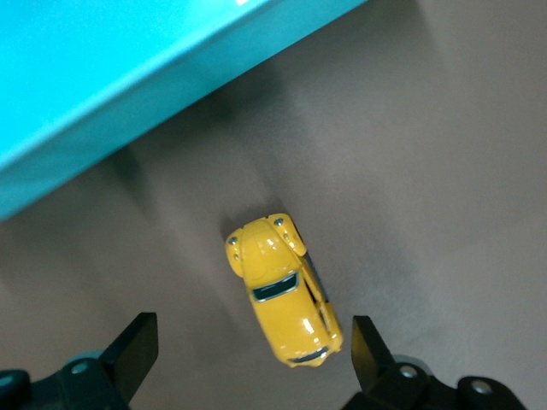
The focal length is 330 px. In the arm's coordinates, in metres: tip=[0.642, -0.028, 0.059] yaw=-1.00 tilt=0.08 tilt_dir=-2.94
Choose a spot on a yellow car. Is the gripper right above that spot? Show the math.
Yellow car: pixel (285, 290)
Where the gripper would land: (260, 304)
Offset right in the picture ≈ 0.015 m
Offset up in the picture ≈ 0.010 m
Picture right, in the arm's axes = (cos(yaw), sin(yaw)) = (cos(-1.00), sin(-1.00)) = (0.540, -0.841)
Picture up, in the arm's axes = (-sin(yaw), cos(yaw)) = (0.841, 0.540)
Move = offset right * picture right + offset up * picture up = 0.015 * (0.540, -0.841) + 0.010 * (0.841, 0.540) = (0.017, -0.007) m
New position = tip + move = (0.642, -0.028) + (0.017, -0.007) = (0.659, -0.035) m
Distance to move = sqrt(0.017^2 + (-0.007)^2) = 0.018 m
Lined up (within 0.02 m)? 0.018 < 0.02, so yes
